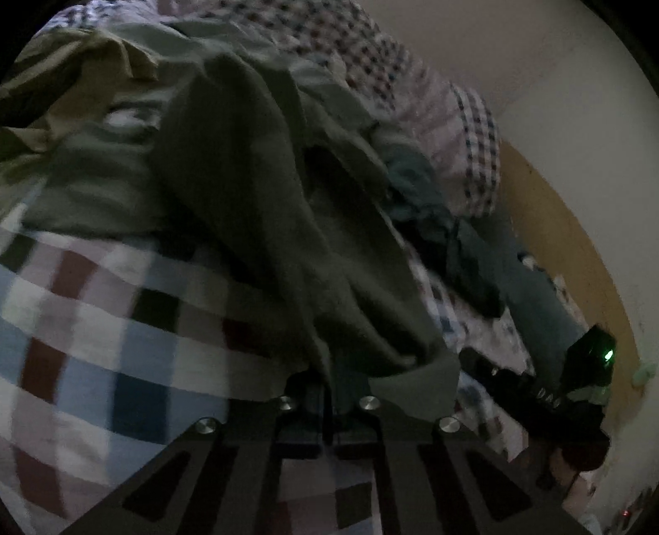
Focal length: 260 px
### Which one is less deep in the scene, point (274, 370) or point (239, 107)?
Closer: point (239, 107)

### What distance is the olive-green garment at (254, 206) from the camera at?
Close to 11.3 centimetres.

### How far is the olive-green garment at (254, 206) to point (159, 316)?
They're about 7.0 centimetres apart.

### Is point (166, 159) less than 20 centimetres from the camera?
Yes.

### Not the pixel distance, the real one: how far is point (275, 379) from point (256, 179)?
I'd say 9.7 centimetres.

